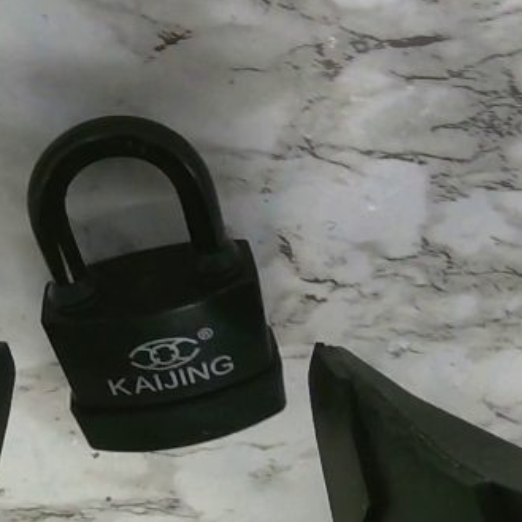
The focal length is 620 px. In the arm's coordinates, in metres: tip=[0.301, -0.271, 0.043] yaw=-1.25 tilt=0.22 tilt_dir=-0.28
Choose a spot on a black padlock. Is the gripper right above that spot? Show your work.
Black padlock: at (159, 332)
Going straight down, the gripper lands at: (159, 354)
Gap right in the picture ~ -0.001 m
Gap up in the picture ~ 0.008 m
Picture right, in the arm's axes = (cos(yaw), sin(yaw)) = (cos(-1.25), sin(-1.25)) = (0.315, -0.949)
Picture up, in the arm's axes = (-sin(yaw), cos(yaw)) = (0.949, 0.315)
Move = gap right * picture right + gap up * picture up = -0.001 * (0.315, -0.949) + 0.008 * (0.949, 0.315) = (0.007, 0.003) m
Goal = tip + move = (0.301, -0.271) + (0.007, 0.003) = (0.308, -0.268) m
Length of the move = sqrt(0.007**2 + 0.003**2) = 0.008 m
Lined up (within 0.02 m)? 0.008 < 0.02, so yes
